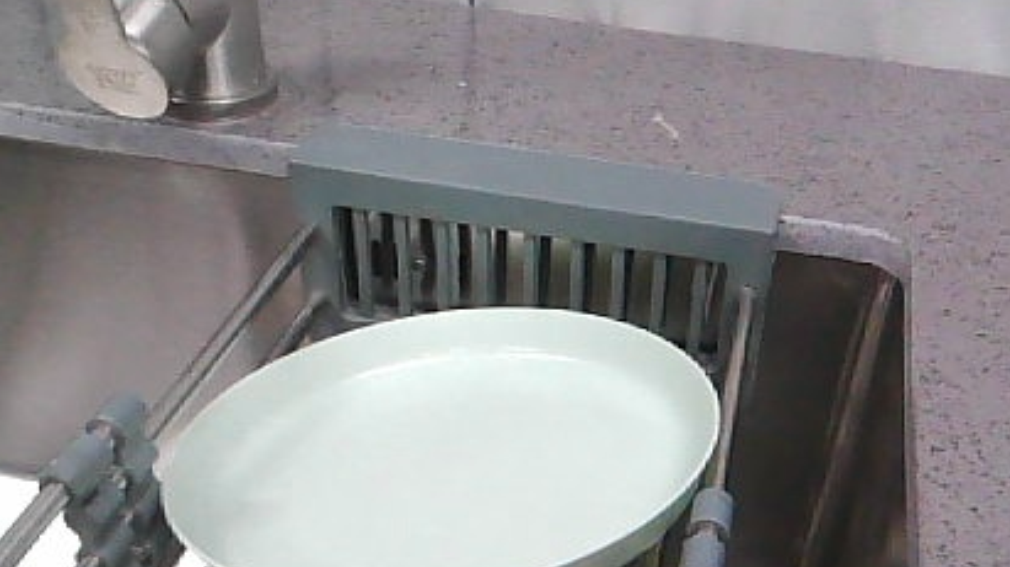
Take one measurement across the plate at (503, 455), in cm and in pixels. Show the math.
Actual span: about 17.7 cm
Edges: (169, 518), (719, 416)
Span in the image = sqrt((719 - 169)^2 + (518 - 416)^2) = 559 px
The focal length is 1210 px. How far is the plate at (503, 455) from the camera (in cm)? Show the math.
Depth = focal length * actual span / span in the image = 1210 * 17.7 / 559 = 38.3 cm
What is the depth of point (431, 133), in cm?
51.4
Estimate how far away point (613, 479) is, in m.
0.409
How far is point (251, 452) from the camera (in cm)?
43.0
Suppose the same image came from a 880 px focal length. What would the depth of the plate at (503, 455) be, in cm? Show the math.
Depth = focal length * actual span / span in the image = 880 * 17.7 / 559 = 27.9 cm
